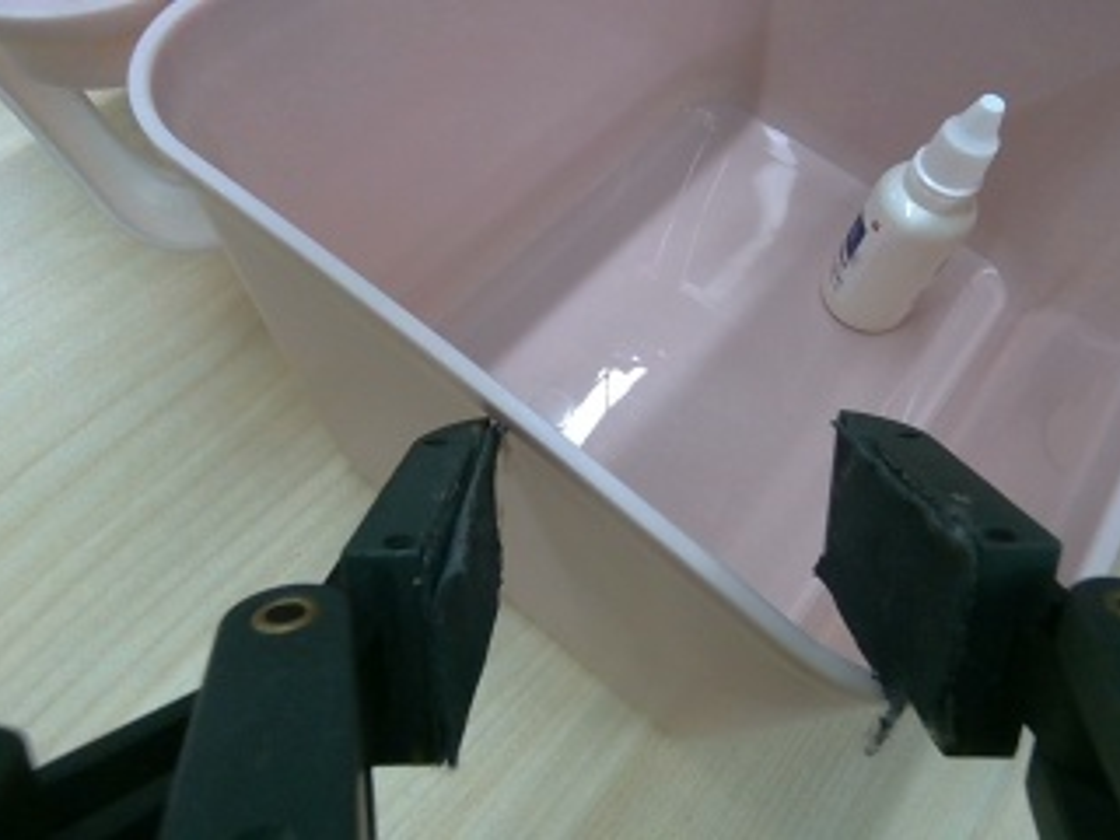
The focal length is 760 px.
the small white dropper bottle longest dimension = 8.3 centimetres
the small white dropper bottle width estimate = 2.9 centimetres
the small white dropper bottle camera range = 21.8 centimetres
